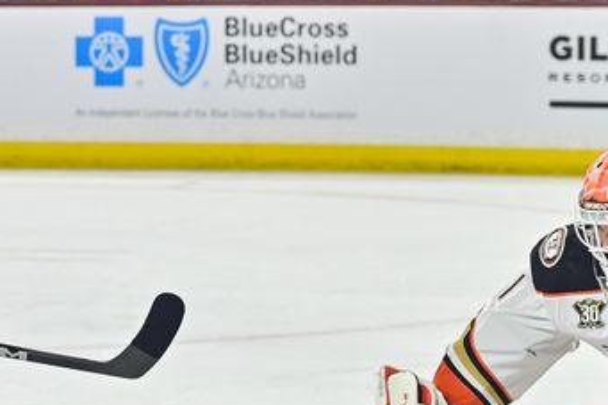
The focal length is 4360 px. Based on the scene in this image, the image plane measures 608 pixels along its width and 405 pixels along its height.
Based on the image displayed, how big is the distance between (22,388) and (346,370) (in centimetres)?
89

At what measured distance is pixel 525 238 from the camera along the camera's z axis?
15.1 meters

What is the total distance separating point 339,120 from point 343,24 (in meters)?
0.42

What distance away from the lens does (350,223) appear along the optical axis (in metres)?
15.7

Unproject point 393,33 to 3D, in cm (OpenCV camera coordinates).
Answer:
(38, -73, 1877)

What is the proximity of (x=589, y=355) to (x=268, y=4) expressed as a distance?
7893 mm

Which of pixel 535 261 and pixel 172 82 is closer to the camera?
pixel 535 261

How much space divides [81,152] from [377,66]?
1417mm

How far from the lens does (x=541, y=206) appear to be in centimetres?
1669

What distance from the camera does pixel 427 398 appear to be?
23.3 ft

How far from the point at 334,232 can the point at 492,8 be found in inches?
136

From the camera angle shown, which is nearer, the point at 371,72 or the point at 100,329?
the point at 100,329

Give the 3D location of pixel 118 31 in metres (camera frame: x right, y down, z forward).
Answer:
(-0.81, -0.75, 19.08)

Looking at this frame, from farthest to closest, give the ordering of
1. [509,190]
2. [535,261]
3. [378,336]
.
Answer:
[509,190]
[378,336]
[535,261]

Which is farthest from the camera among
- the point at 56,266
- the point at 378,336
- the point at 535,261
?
the point at 56,266

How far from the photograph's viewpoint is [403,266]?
13698mm

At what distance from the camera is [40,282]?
1311cm

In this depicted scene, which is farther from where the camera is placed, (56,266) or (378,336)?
(56,266)

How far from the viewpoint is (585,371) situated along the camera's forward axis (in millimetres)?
10671

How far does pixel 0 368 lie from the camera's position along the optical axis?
10.5 meters

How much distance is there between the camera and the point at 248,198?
1708 cm

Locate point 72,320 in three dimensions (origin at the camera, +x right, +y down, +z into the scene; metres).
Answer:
(-0.63, 0.32, 11.77)

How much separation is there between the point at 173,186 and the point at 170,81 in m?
1.28
